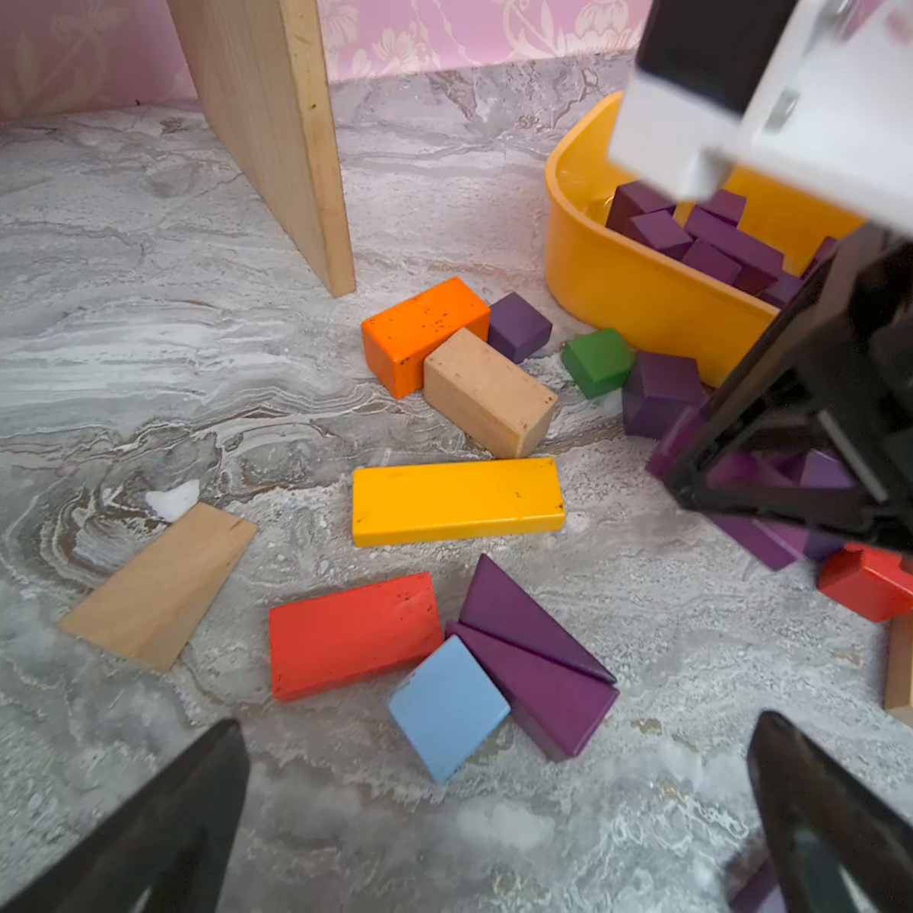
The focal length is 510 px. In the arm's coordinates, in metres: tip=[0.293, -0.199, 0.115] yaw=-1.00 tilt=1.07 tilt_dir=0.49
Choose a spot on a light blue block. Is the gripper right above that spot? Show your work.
Light blue block: pixel (447, 707)
Going straight down, the gripper lands at: (467, 770)
Gap right in the picture ~ -0.006 m
Gap up in the picture ~ 0.016 m
Picture right, in the arm's axes = (cos(yaw), sin(yaw)) = (cos(-1.00), sin(-1.00)) = (0.540, -0.841)
Picture up, in the arm's axes = (-sin(yaw), cos(yaw)) = (0.841, 0.540)
Move = gap right * picture right + gap up * picture up = -0.006 * (0.540, -0.841) + 0.016 * (0.841, 0.540) = (0.010, 0.014) m
Goal = tip + move = (0.293, -0.199) + (0.010, 0.014) = (0.303, -0.185) m
Length of the move = sqrt(0.010**2 + 0.014**2) = 0.017 m
Lined up (within 0.02 m)? 0.017 < 0.02, so yes
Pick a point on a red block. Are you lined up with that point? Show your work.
Red block: pixel (354, 633)
Going straight down, the gripper lands at: (467, 770)
Gap right in the picture ~ -0.041 m
Gap up in the picture ~ 0.042 m
Picture right, in the arm's axes = (cos(yaw), sin(yaw)) = (cos(-1.00), sin(-1.00)) = (0.540, -0.841)
Picture up, in the arm's axes = (-sin(yaw), cos(yaw)) = (0.841, 0.540)
Move = gap right * picture right + gap up * picture up = -0.041 * (0.540, -0.841) + 0.042 * (0.841, 0.540) = (0.013, 0.057) m
Goal = tip + move = (0.293, -0.199) + (0.013, 0.057) = (0.306, -0.142) m
Length of the move = sqrt(0.013**2 + 0.057**2) = 0.058 m
Lined up (within 0.02 m)? 0.058 >= 0.02, so no
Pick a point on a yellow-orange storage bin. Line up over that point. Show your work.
Yellow-orange storage bin: pixel (630, 294)
Going straight down, the gripper lands at: (467, 770)
Gap right in the picture ~ 0.077 m
Gap up in the picture ~ 0.197 m
Picture right, in the arm's axes = (cos(yaw), sin(yaw)) = (cos(-1.00), sin(-1.00)) = (0.540, -0.841)
Picture up, in the arm's axes = (-sin(yaw), cos(yaw)) = (0.841, 0.540)
Move = gap right * picture right + gap up * picture up = 0.077 * (0.540, -0.841) + 0.197 * (0.841, 0.540) = (0.207, 0.042) m
Goal = tip + move = (0.293, -0.199) + (0.207, 0.042) = (0.500, -0.157) m
Length of the move = sqrt(0.207**2 + 0.042**2) = 0.211 m
Lined up before moving (within 0.02 m)? 0.211 >= 0.02, so no
